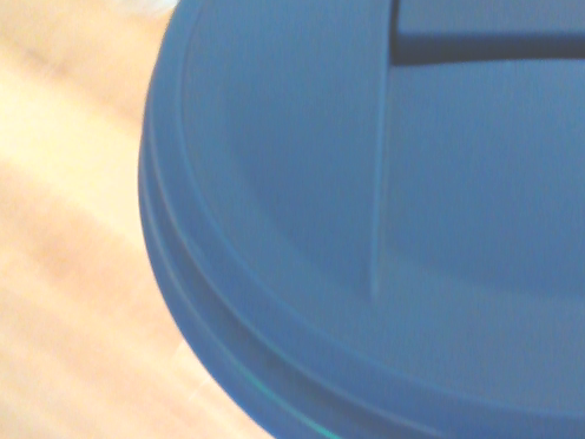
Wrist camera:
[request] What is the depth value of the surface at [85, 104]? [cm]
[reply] 43.6 centimetres
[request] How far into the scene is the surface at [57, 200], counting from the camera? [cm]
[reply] 42.8 centimetres
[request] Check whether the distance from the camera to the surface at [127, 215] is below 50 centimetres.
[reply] Yes
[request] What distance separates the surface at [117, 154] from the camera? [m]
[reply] 0.428 metres
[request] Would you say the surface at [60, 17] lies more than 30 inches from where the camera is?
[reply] No
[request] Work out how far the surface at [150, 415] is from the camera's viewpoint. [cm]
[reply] 40.2 centimetres
